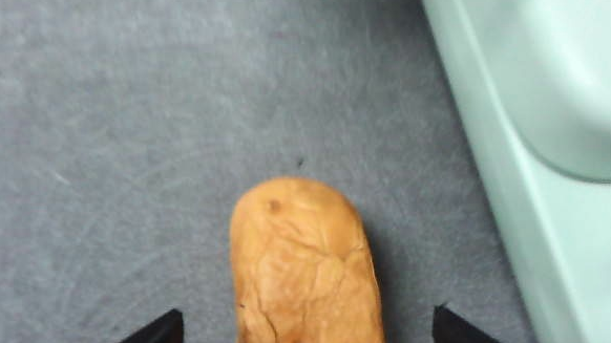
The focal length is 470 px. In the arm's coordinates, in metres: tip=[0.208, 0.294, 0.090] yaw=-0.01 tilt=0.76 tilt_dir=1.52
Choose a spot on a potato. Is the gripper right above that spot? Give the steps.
Potato: pixel (308, 316)
Going straight down, the gripper lands at: (307, 334)
Error right in the image ≈ 0.000 m
Error up in the image ≈ 0.005 m
Image right, in the arm's axes = (cos(yaw), sin(yaw)) = (cos(-0.01), sin(-0.01)) = (1.000, -0.010)
Image up, in the arm's axes = (-sin(yaw), cos(yaw)) = (0.010, 1.000)
Move = error right × image right + error up × image up = 0.000 × (1.000, -0.010) + 0.005 × (0.010, 1.000) = (0.000, 0.005) m
Goal = tip + move = (0.208, 0.294) + (0.000, 0.005) = (0.208, 0.299) m
Length of the move = √(0.000² + 0.005²) = 0.005 m
Lined up (within 0.02 m)? 0.005 < 0.02, so yes
